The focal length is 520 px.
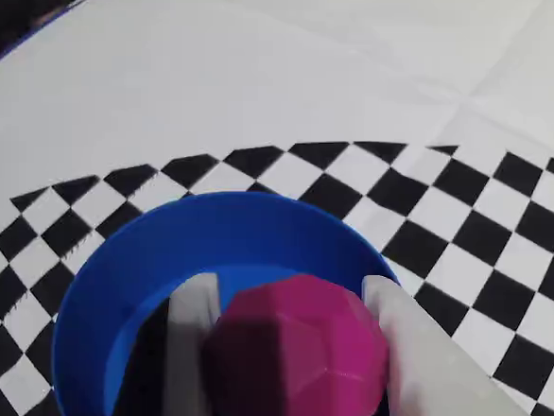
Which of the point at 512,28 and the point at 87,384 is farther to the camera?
the point at 512,28

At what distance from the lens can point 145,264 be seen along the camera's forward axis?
0.561 ft

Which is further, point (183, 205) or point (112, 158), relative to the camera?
point (112, 158)

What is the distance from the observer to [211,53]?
0.280 meters

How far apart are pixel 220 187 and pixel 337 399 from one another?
0.147m

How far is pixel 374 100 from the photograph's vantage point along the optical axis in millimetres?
243

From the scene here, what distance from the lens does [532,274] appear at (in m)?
0.176

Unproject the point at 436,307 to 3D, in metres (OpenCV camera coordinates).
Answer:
(0.056, 0.035, 0.174)

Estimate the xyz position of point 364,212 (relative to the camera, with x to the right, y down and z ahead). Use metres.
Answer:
(0.034, 0.002, 0.202)

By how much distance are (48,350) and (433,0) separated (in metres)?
0.298

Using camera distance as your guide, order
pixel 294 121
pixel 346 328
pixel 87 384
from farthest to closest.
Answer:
pixel 294 121
pixel 87 384
pixel 346 328

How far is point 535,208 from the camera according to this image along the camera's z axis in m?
0.195

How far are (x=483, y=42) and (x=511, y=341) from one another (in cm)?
18.6

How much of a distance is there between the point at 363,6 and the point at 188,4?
0.117 m

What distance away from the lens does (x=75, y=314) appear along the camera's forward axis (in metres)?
0.142

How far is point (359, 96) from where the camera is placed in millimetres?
245

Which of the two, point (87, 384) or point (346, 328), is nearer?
point (346, 328)

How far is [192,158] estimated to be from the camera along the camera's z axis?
0.229m

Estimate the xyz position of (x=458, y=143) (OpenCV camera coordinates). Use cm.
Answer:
(8.1, -2.9, 22.1)

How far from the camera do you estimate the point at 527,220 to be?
0.191 m

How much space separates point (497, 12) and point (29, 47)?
331mm

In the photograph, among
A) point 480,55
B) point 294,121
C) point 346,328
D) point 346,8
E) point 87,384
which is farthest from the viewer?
point 346,8
